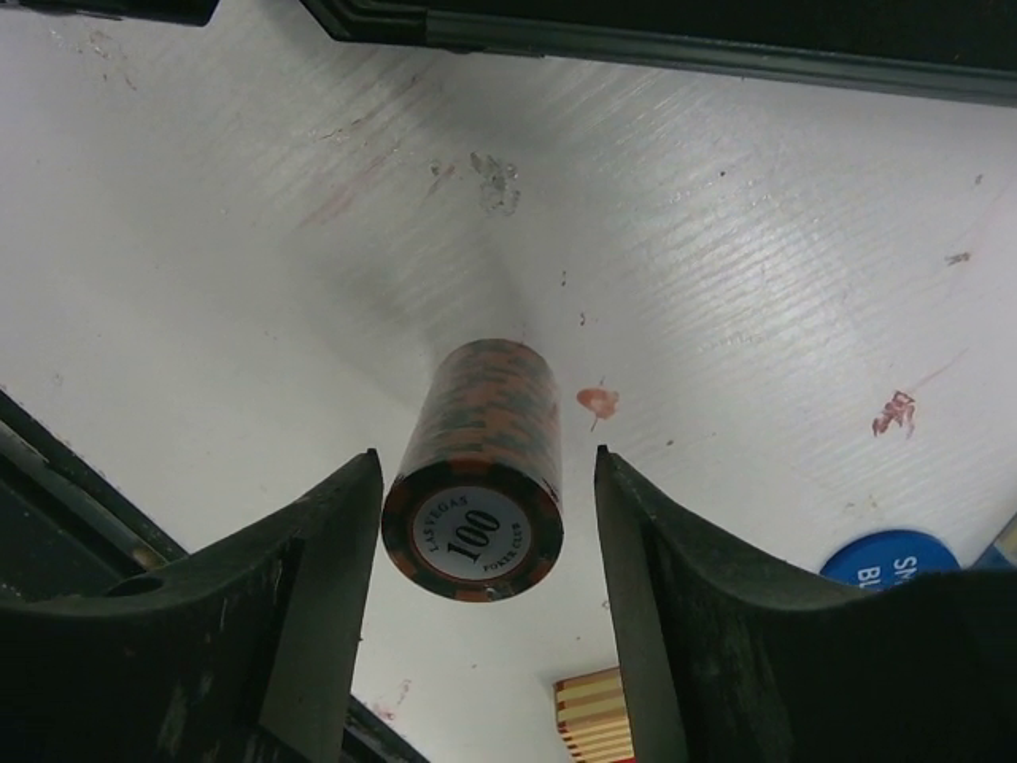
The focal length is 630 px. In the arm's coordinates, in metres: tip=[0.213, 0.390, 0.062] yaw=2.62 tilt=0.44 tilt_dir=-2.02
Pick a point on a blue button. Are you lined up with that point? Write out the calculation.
Blue button: at (884, 560)
Where the gripper would land: (487, 467)
Offset right in the picture ≈ 0.133 m
Offset up in the picture ≈ -0.067 m
Picture right, in the arm's axes = (cos(yaw), sin(yaw)) = (cos(2.62), sin(2.62)) = (-0.867, 0.498)
Picture up, in the arm's axes = (-sin(yaw), cos(yaw)) = (-0.498, -0.867)
Move = offset right × picture right + offset up × picture up = 0.133 × (-0.867, 0.498) + (-0.067) × (-0.498, -0.867) = (-0.082, 0.124) m
New position = tip + move = (0.213, 0.390) + (-0.082, 0.124) = (0.131, 0.514) m
Length of the move = √((-0.082)² + 0.124²) = 0.149 m
Lined up (within 0.02 m)? 0.149 ≥ 0.02, so no
